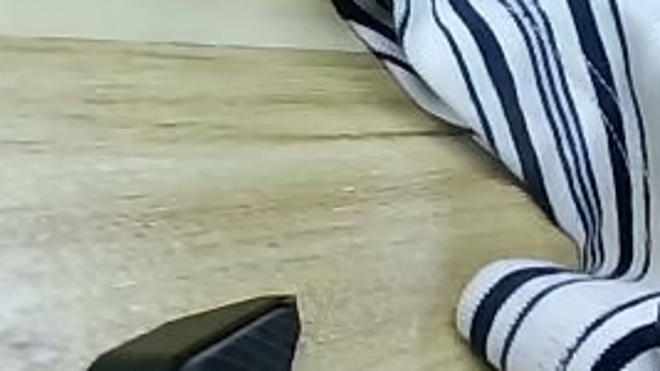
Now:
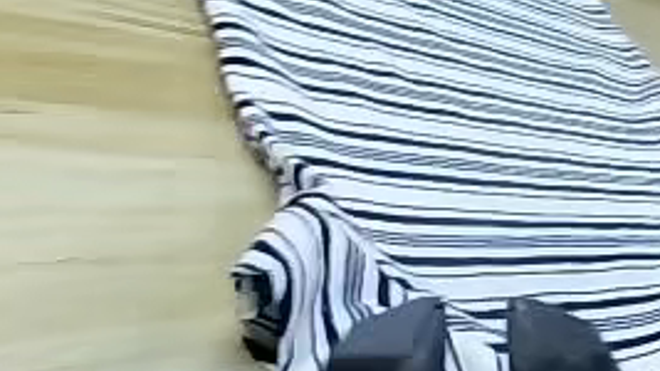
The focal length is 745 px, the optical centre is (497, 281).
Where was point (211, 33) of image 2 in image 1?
out of view
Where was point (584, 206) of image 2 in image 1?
out of view
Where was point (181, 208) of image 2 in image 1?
out of view
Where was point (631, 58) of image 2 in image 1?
out of view
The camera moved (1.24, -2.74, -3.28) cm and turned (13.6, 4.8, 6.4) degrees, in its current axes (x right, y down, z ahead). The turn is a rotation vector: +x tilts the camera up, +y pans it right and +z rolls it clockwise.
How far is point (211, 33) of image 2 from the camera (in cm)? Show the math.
In image 1: out of view, so can't triangulate
Estimated depth ≈ 22.8 cm
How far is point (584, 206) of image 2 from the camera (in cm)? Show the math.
In image 1: out of view, so can't triangulate
Estimated depth ≈ 29.5 cm
